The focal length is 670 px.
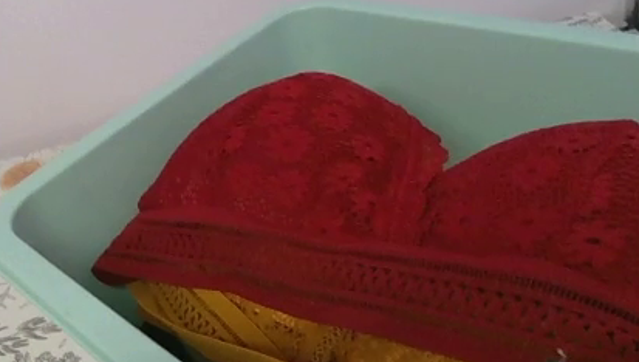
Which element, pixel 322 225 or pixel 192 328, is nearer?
pixel 322 225

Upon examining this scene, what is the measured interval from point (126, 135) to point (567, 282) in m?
0.189

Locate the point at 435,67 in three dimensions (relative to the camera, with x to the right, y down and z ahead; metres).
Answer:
(0.052, -0.053, 0.320)

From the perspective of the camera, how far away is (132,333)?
0.188 meters

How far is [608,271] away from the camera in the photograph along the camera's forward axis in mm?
181

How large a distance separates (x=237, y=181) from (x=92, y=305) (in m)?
0.072

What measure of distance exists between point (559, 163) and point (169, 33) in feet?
1.284

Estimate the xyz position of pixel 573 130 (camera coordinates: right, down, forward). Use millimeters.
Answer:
(79, -16, 222)

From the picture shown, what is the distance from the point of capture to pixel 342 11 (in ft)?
1.111

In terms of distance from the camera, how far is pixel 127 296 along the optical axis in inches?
11.19

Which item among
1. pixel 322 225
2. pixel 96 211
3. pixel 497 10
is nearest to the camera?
pixel 322 225

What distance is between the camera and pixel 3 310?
417 millimetres

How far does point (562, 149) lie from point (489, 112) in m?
0.098

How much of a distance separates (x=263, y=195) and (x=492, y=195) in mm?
76

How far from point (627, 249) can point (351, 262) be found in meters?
0.075

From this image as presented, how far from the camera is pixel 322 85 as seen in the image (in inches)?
10.67

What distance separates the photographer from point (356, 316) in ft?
0.672

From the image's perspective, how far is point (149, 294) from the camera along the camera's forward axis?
0.880 feet

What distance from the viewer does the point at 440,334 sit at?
18.7 centimetres

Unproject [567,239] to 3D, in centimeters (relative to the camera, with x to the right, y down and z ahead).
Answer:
(6.6, 1.6, 19.1)

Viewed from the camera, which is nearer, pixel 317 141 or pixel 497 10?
pixel 317 141

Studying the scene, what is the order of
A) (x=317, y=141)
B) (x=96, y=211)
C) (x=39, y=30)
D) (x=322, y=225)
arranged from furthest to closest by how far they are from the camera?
(x=39, y=30) > (x=96, y=211) > (x=317, y=141) > (x=322, y=225)

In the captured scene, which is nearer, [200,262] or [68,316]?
[68,316]
